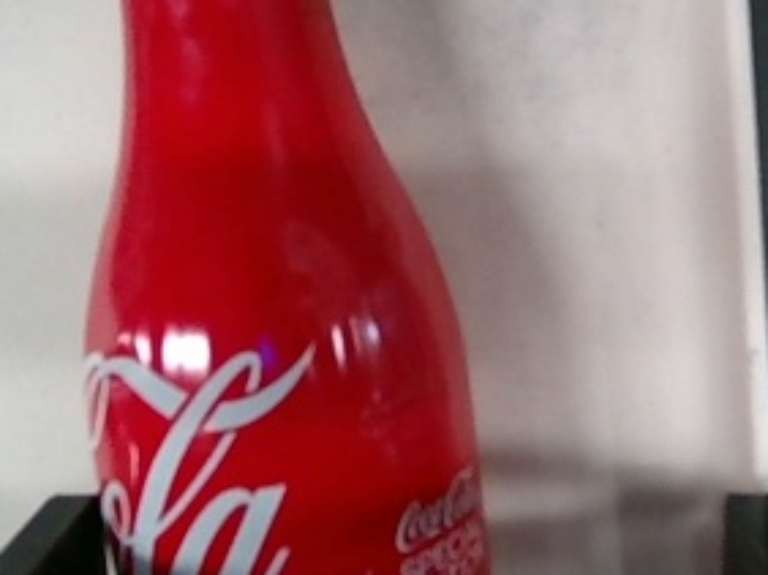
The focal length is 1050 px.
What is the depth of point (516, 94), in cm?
16.9
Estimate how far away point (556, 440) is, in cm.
17.2
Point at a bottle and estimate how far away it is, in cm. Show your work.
Pixel: (279, 385)
Edge pixels: (88, 321), (443, 279)
Size in the image = √((443 − 88)² + (321 − 279)²) = 357 px
Real size ≈ 4.7 cm
Distance = focal length × real size ÷ size in the image = 1050 × 4.7 ÷ 357 = 13.8 cm
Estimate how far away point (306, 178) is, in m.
0.13
